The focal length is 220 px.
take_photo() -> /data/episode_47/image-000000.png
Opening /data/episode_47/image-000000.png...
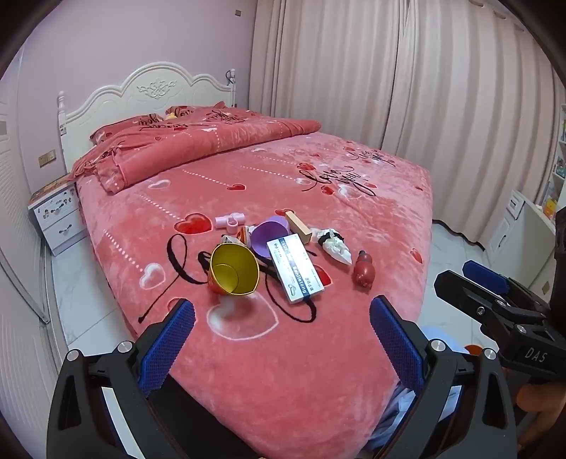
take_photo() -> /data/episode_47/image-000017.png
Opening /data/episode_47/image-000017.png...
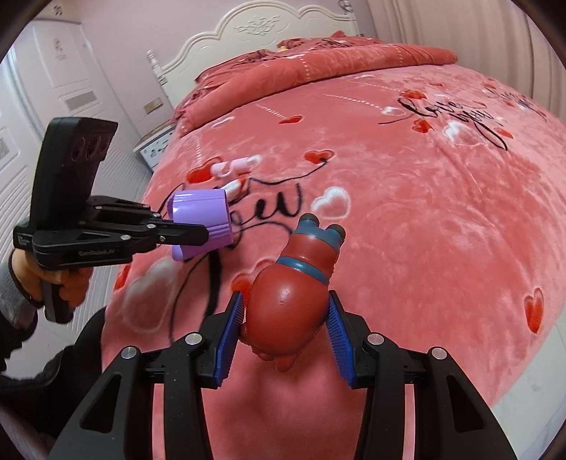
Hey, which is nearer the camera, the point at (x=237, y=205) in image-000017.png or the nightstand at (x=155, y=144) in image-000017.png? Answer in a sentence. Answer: Of the point at (x=237, y=205) in image-000017.png and the nightstand at (x=155, y=144) in image-000017.png, the one in front from the camera's view is the point at (x=237, y=205) in image-000017.png.
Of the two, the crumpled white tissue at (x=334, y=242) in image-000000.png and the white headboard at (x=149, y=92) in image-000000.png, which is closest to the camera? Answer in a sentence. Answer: Comparing how far the crumpled white tissue at (x=334, y=242) in image-000000.png and the white headboard at (x=149, y=92) in image-000000.png are from the camera, the nearer is the crumpled white tissue.
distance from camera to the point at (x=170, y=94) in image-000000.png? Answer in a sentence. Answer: The point at (x=170, y=94) in image-000000.png has a depth from the camera of 1496 millimeters.
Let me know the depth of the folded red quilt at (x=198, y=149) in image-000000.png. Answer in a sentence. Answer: The z-distance from the camera to the folded red quilt at (x=198, y=149) in image-000000.png is 864 millimeters.
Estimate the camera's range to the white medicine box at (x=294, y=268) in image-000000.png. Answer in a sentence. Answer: Measured from the camera, the white medicine box at (x=294, y=268) in image-000000.png is 345 millimeters away.
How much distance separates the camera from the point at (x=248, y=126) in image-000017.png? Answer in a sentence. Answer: The range from the camera to the point at (x=248, y=126) in image-000017.png is 531 millimeters.
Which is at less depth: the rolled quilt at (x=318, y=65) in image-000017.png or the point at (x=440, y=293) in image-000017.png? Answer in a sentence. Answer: When the rolled quilt at (x=318, y=65) in image-000017.png and the point at (x=440, y=293) in image-000017.png are compared by distance to the camera, the closer is the point at (x=440, y=293) in image-000017.png.
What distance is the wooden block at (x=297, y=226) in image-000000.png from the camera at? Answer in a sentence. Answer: The distance from the camera to the wooden block at (x=297, y=226) in image-000000.png comes out to 464 millimeters.
